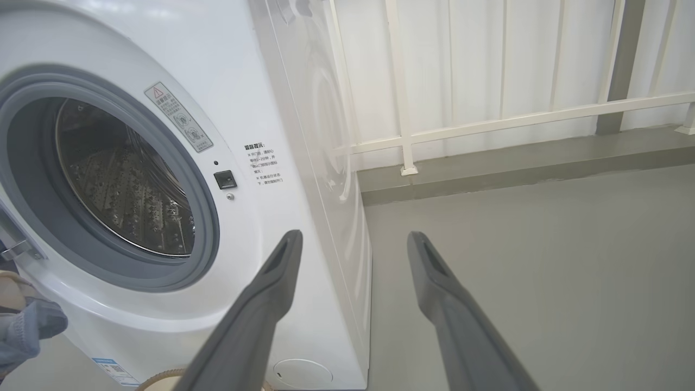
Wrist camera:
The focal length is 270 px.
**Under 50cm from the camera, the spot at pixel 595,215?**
No

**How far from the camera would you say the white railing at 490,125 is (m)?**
1.160m

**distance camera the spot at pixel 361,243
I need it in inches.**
27.3in

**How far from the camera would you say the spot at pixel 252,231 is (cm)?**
36.3cm

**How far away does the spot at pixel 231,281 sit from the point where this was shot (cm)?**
41.8cm

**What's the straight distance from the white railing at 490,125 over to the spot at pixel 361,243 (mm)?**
888mm

